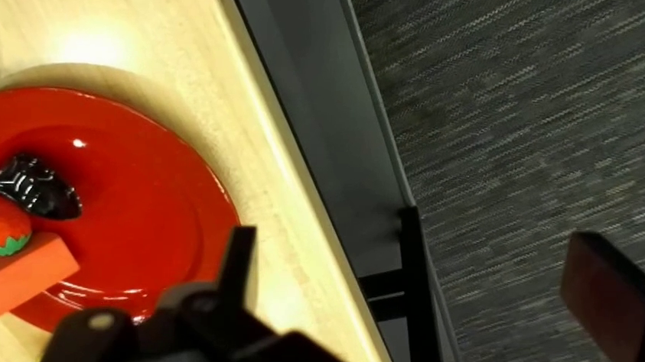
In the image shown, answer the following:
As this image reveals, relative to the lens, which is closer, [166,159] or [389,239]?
[166,159]

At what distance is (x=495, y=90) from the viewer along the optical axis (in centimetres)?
130.7

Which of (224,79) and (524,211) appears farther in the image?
(524,211)

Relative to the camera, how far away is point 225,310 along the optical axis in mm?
112

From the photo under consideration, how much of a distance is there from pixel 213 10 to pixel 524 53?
1.05 m

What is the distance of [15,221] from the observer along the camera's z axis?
439mm

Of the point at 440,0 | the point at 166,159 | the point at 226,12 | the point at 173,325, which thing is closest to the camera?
the point at 173,325

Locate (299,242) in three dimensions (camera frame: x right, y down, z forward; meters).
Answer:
(-0.019, 0.050, 0.458)

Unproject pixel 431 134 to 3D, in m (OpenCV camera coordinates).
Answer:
(0.264, -0.113, 1.376)

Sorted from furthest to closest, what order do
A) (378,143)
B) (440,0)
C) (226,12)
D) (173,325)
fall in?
(378,143), (440,0), (226,12), (173,325)

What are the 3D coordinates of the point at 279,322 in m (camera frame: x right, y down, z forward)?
(-0.039, 0.129, 0.507)

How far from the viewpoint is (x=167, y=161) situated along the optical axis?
412 millimetres

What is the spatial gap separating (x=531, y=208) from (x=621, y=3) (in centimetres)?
52.3

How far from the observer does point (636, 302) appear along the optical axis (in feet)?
0.42

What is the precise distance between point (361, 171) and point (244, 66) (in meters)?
1.10

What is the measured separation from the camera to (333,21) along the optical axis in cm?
127.5

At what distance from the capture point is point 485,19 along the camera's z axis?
123.2cm

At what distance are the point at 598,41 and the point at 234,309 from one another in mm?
1332

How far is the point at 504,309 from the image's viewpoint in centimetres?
164.8

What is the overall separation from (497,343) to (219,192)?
1.53m

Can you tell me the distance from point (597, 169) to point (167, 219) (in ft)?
4.07

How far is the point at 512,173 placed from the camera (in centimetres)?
141.4

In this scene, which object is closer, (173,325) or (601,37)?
(173,325)
